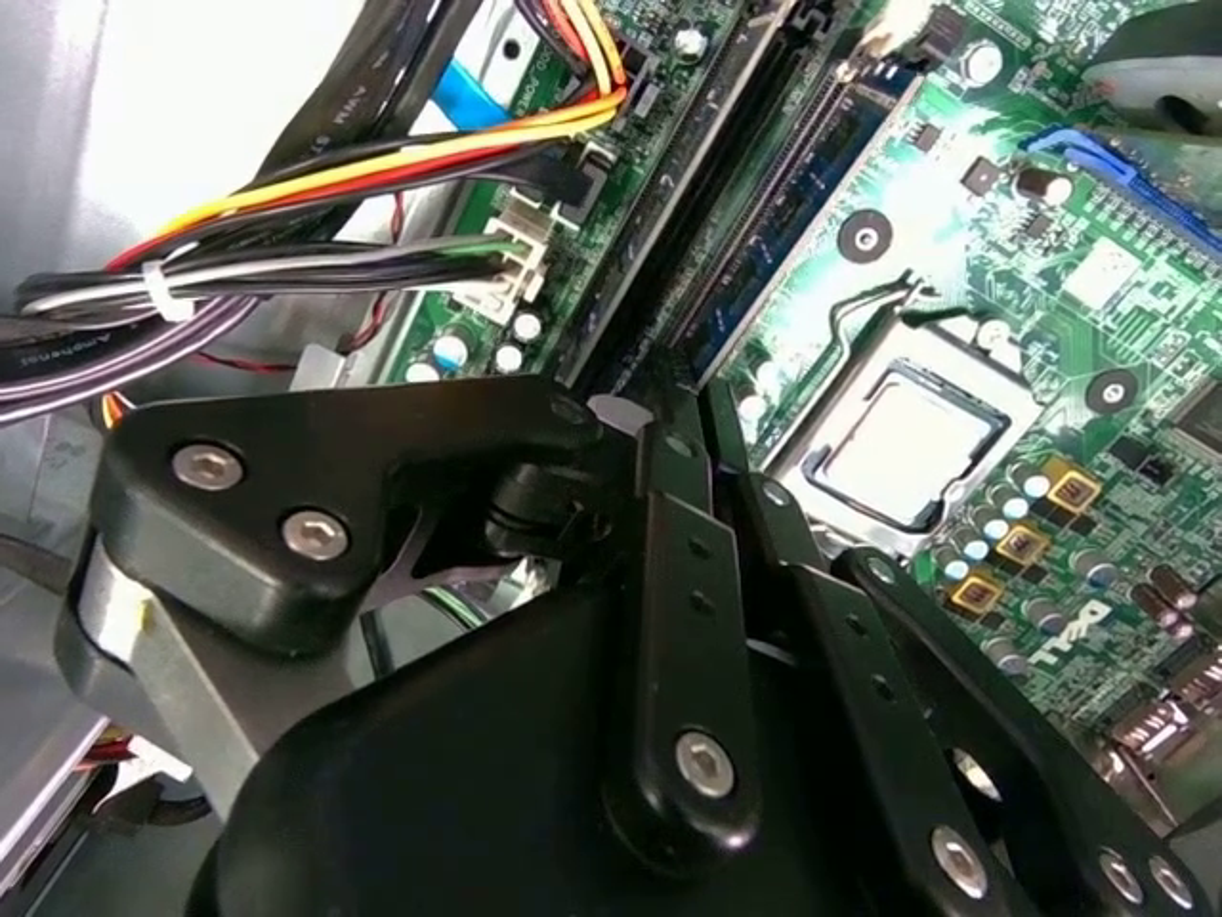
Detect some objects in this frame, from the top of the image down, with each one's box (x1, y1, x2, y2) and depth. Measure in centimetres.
- green motherboard: [384, 0, 1222, 753]; 20.3 cm
- multicolored cable bundle: [0, 0, 628, 424]; 11.6 cm
- white cable tie: [141, 260, 195, 323]; 11.9 cm

